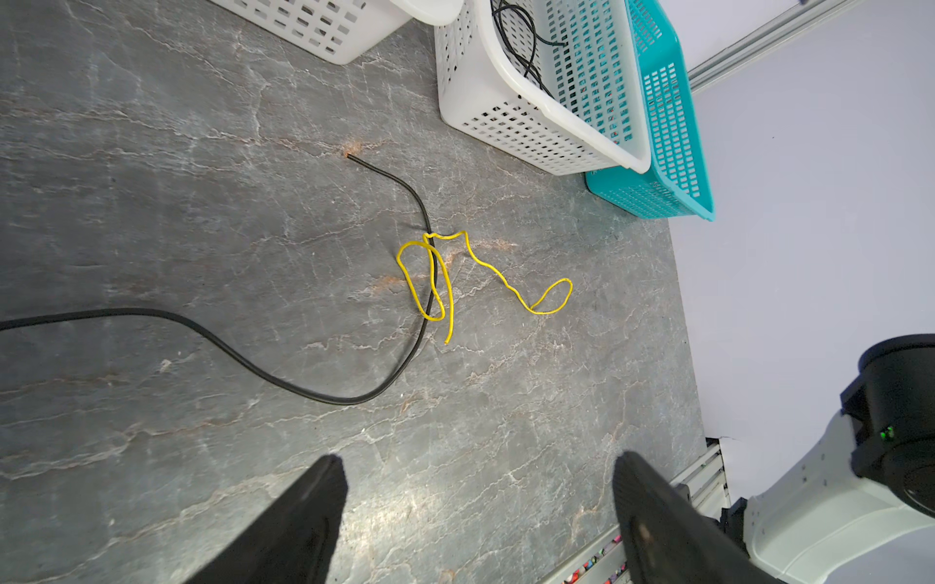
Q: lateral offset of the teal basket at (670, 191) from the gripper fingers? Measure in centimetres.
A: right: 25.3 centimetres
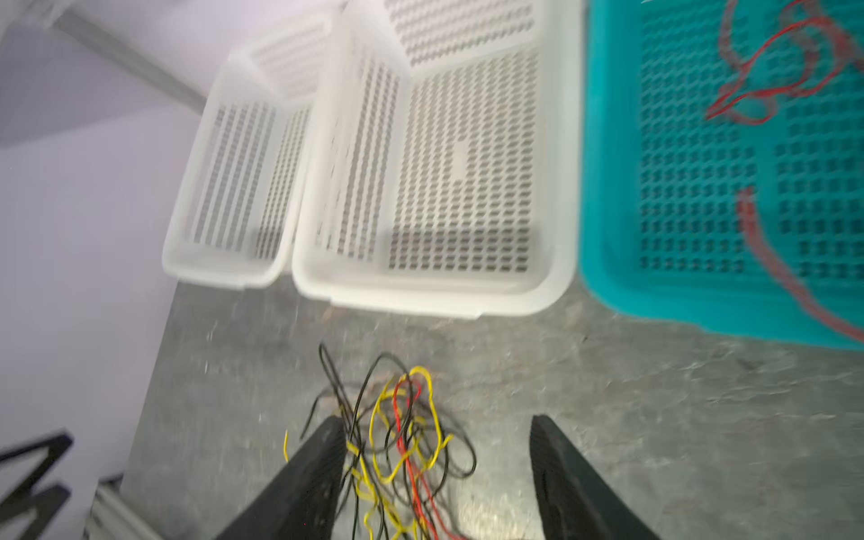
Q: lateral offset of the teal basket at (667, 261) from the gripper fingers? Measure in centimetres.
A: right: 20.0 centimetres
